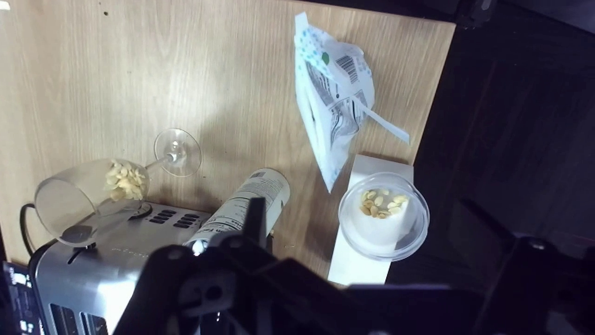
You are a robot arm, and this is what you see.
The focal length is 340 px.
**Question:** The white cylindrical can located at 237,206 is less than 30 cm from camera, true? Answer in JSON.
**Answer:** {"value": false}

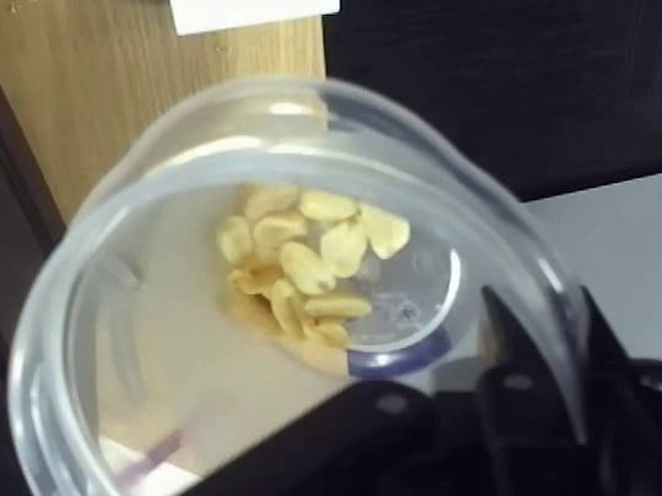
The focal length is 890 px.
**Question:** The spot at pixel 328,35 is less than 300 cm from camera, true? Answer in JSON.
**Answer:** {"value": true}

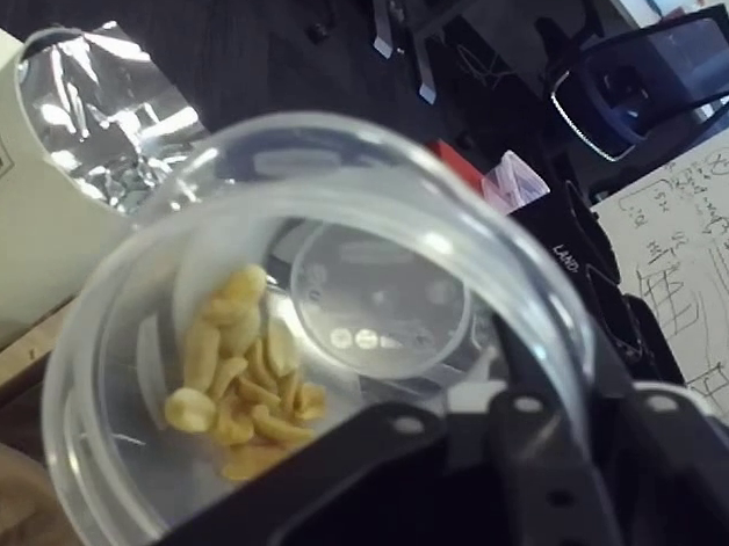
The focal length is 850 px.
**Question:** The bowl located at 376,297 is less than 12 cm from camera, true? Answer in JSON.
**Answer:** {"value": false}

